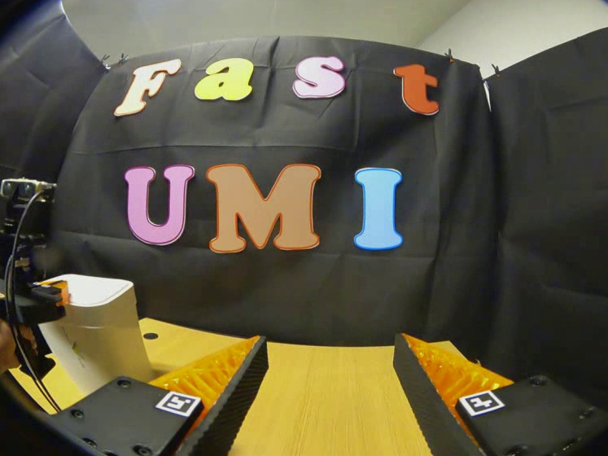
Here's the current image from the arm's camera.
Q: Which one is more distant from the lens: the light wooden tabletop located at <316, 412> or the surface at <451, 226>?
A: The surface at <451, 226>.
Q: Find the distance between the surface at <201, 181> and the camera. (in millimeters) No need to be exact.
A: 876 mm.
Q: Find out if the surface at <304, 278> is farther than 600 mm from the camera
(Y/N)
A: Y.
Q: The surface at <186, 66> or the surface at <518, 358>: which one is nearer the camera?
A: The surface at <518, 358>.
Q: Estimate the camera's range to the surface at <450, 155>. (in millimeters) No need to be exact.
A: 819 mm.
